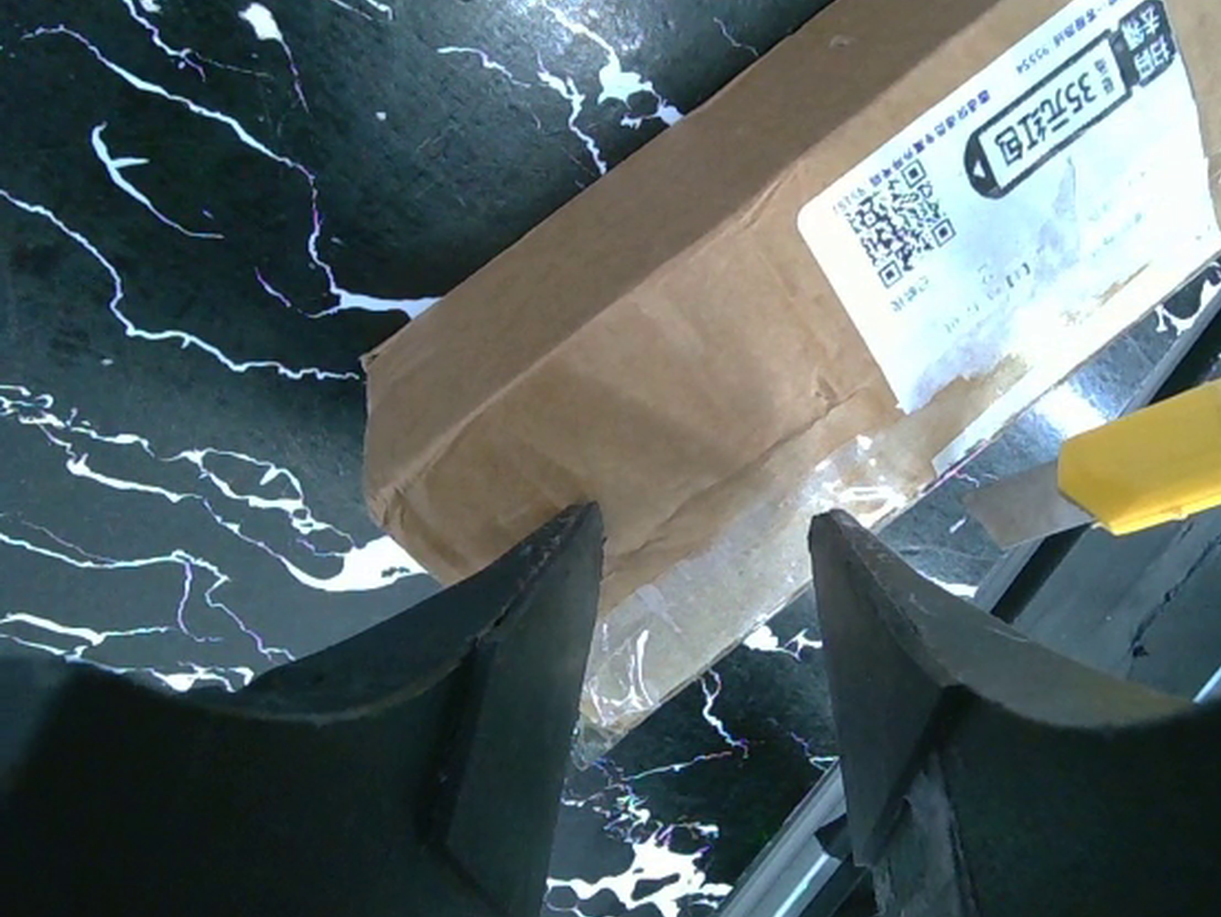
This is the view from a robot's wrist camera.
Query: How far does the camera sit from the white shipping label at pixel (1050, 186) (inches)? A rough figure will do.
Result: 6 inches.
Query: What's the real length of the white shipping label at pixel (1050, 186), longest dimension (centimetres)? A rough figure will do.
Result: 8 centimetres.
